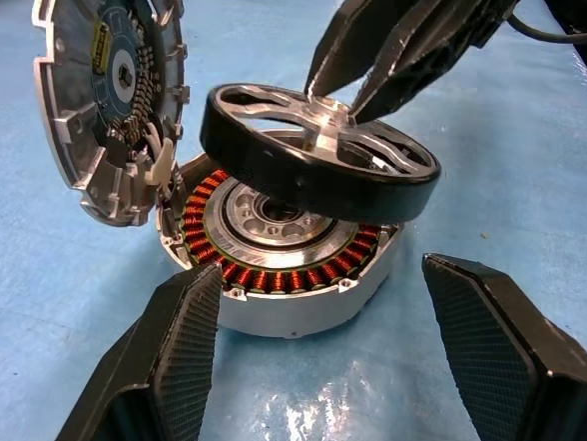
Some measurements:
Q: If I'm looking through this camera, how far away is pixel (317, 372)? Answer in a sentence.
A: Pixel (317, 372) is at a depth of 13.2 cm.
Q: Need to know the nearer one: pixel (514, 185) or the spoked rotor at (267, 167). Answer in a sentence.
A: Between pixel (514, 185) and the spoked rotor at (267, 167), the one that comes first in depth is the spoked rotor at (267, 167).
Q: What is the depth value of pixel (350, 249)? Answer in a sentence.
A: In this image, the depth of pixel (350, 249) is roughly 13.5 cm.
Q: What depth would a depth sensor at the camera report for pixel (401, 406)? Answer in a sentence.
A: Relative to the camera, pixel (401, 406) sits at a depth of 12.7 cm.
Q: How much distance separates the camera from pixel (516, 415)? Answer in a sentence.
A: The depth of pixel (516, 415) is 6.8 cm.
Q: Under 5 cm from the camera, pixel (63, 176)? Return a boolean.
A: False
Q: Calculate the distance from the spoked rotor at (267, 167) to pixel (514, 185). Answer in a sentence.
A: The actual distance between the spoked rotor at (267, 167) and pixel (514, 185) is close to 16.1 cm.
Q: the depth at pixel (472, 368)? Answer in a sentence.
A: In camera coordinates, pixel (472, 368) has a depth of 8.1 cm.
